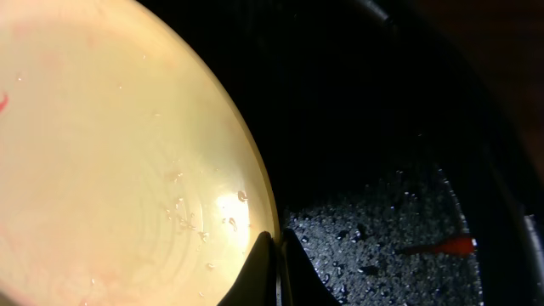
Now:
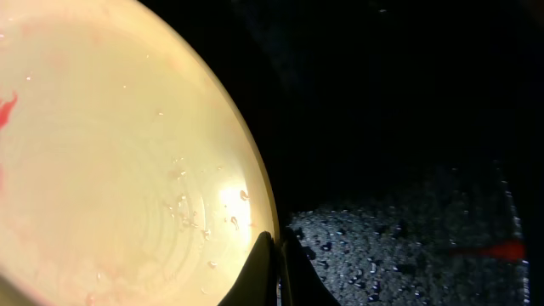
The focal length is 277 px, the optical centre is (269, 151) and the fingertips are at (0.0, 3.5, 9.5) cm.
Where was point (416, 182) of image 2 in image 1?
[371, 186]
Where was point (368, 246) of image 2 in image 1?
[331, 251]
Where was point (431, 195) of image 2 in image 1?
[383, 199]
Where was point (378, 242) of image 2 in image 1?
[340, 247]
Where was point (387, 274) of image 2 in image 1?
[352, 277]
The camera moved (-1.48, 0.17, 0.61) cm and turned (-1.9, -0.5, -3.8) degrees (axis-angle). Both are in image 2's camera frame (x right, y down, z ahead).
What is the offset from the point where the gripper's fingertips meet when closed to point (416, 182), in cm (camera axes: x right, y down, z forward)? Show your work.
Same point in image 1: (371, 186)
Lens distortion: small
Without the rotation = (371, 186) rotated by (1.9, 0.5, 3.8) degrees = (371, 184)
Shift in x = 371 − 416 = -45 px
Pixels from centre = 371 − 269 = 102 px
Depth = (focal length × move right − pixels from centre × move ahead) ÷ shift = (277 × (-1.48) − 102 × 0.61) ÷ (-45) = (-409.96 − 62.22) ÷ (-45) = -472.18 ÷ (-45) = 10.5 cm
Right of the camera = (x − centre x) × depth ÷ focal length = (416 − 269) × 10.5 ÷ 277 = 5.6 cm
Down from the camera = (y − centre y) × depth ÷ focal length = (182 − 151) × 10.5 ÷ 277 = 1.2 cm
Offset = (right, down, depth) − fingertips = (5.6, 1.2, 10.5) − (0.0, 3.5, 9.5) = (5.6, -2.3, 1.0) cm
Between the fingers? no
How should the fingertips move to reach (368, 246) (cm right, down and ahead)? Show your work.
Same point in image 1: (331, 251)
Lens distortion: small
Without the rotation = (331, 251) rotated by (1.9, 0.5, 3.8) degrees = (326, 245)
Shift in x = 326 − 368 = -42 px
Pixels from centre = 326 − 269 = 57 px
Depth = (focal length × move right − pixels from centre × move ahead) ÷ shift = (277 × (-1.48) − 57 × 0.61) ÷ (-42) = (-409.96 − 34.77) ÷ (-42) = -444.73 ÷ (-42) = 10.6 cm
Right of the camera = (x − centre x) × depth ÷ focal length = (368 − 269) × 10.6 ÷ 277 = 3.8 cm
Down from the camera = (y − centre y) × depth ÷ focal length = (246 − 151) × 10.6 ÷ 277 = 3.6 cm
Offset = (right, down, depth) − fingertips = (3.8, 3.6, 10.6) − (0.0, 3.5, 9.5) = (3.8, 0.1, 1.1) cm
Between the fingers? maybe
